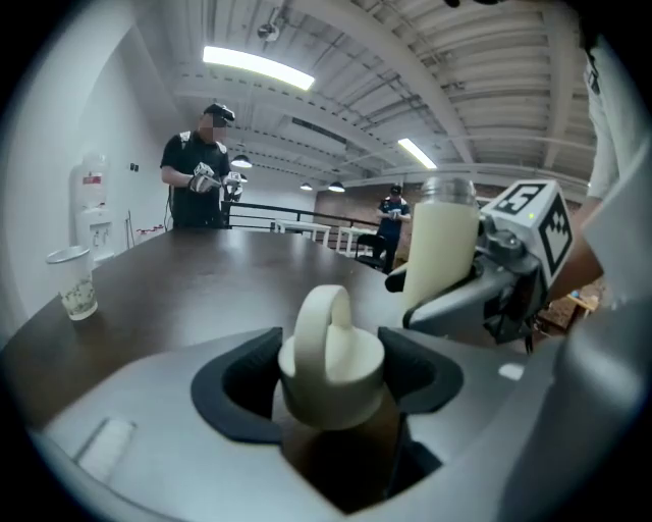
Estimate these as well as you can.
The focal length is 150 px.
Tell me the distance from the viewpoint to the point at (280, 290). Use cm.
Approx. 30.1 centimeters.
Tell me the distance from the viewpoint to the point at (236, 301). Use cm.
Approx. 23.3 centimeters.
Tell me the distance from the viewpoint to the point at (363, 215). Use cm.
Approx. 484.3 centimeters.
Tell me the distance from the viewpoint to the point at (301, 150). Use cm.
Approx. 360.0 centimeters.
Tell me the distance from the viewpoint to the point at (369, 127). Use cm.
Approx. 243.8 centimeters.
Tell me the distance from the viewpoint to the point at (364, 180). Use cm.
Approx. 459.1 centimeters.
